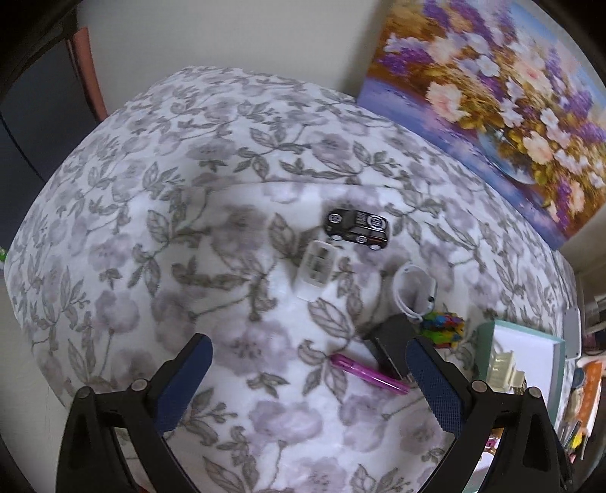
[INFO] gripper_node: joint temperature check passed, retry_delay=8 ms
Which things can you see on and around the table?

A toy car, a small white object, a coiled white cable or band, a black object, a pink pen, a colourful toy, a white tray with a green rim and a flower painting are in view.

How far does the pink pen seen at x=369, y=374 lie from the point of view of this shot?

0.185 m

What's the range from the camera to the spot seen at x=317, y=270?

0.188 m

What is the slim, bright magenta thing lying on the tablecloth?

A pen or marker

What depth would a depth sensor at the camera report for the spot seen at x=415, y=290?

0.236 m

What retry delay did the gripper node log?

The logged retry delay was 8 ms.

How much distance separates the camera from the black toy car seen at x=357, y=230?

0.229 m

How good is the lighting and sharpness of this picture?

The light is soft and fairly even, and the picture is reasonably clear but a little soft, with dark corners.

